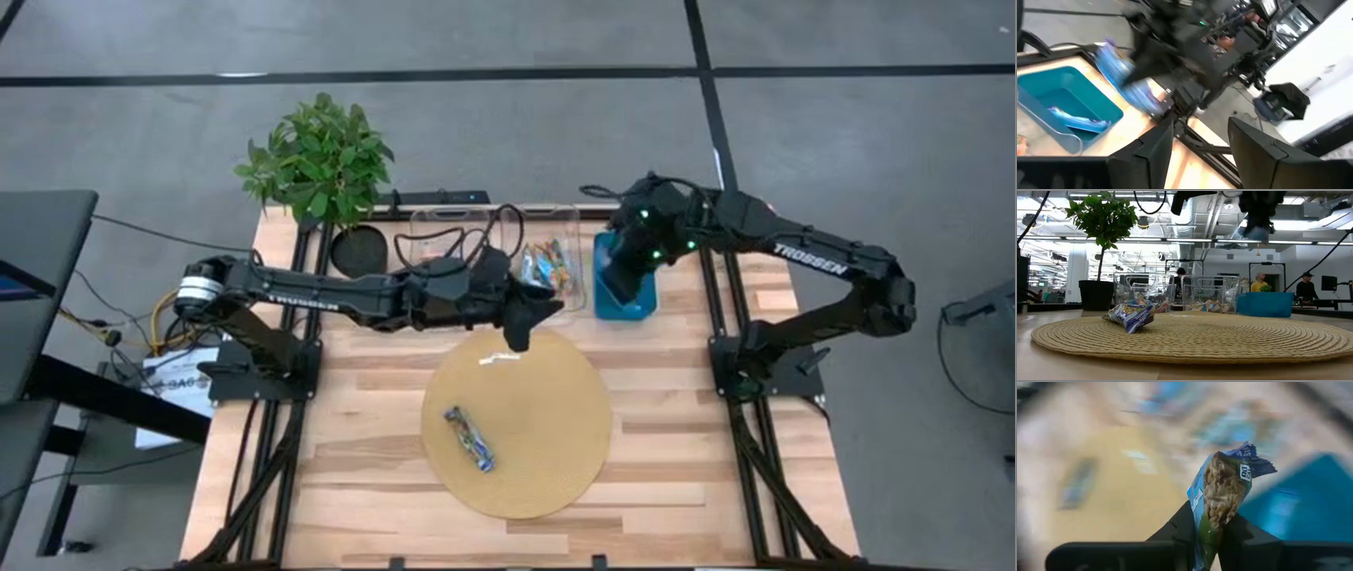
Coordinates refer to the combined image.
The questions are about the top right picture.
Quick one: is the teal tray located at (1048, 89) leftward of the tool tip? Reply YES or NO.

YES

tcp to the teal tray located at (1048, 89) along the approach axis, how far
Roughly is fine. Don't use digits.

two hundred eighty-three millimetres

